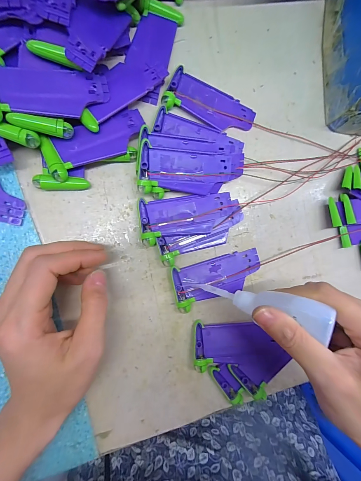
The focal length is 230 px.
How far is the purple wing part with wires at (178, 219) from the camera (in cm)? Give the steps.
Edges: (138, 211), (231, 203)
Physical span ≈ 8.9 cm
Apparent span = √((231 − 138)² + (211 − 203)²) = 93 px
Depth = focal length × physical span / apparent span = 230 × 8.9 / 93 = 22.0 cm
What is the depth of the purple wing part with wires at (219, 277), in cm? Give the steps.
Edges: (173, 288), (260, 267)
Physical span ≈ 8.6 cm
Apparent span = √((260 − 173)² + (288 − 267)²) = 89 px
Depth = focal length × physical span / apparent span = 230 × 8.6 / 89 = 22.2 cm
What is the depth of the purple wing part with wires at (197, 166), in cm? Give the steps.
Edges: (137, 157), (242, 173)
Physical span ≈ 9.8 cm
Apparent span = √((242 − 137)² + (173 − 157)²) = 106 px
Depth = focal length × physical span / apparent span = 230 × 9.8 / 106 = 21.3 cm
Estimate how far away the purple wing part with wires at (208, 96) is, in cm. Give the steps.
Edges: (169, 82), (252, 125)
Physical span ≈ 9.0 cm
Apparent span = √((252 − 169)² + (125 − 82)²) = 93 px
Depth = focal length × physical span / apparent span = 230 × 9.0 / 93 = 22.3 cm
